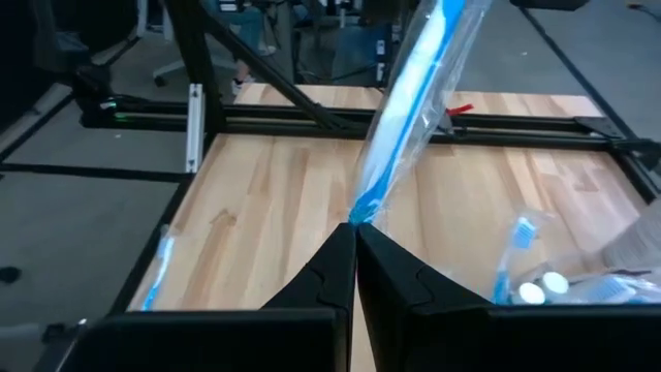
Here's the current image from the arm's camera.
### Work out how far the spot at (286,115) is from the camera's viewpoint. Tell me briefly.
66 cm from the camera.

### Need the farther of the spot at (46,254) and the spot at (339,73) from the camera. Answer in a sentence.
The spot at (339,73) is farther.

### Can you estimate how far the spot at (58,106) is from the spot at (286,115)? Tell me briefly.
Looks like 233 cm.

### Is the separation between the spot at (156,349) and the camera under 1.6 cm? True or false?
false

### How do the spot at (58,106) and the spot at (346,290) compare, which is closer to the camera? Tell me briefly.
The spot at (346,290), I think.

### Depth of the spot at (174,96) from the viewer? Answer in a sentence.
That's 223 cm.

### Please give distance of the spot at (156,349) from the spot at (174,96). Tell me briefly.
Estimated: 249 cm.

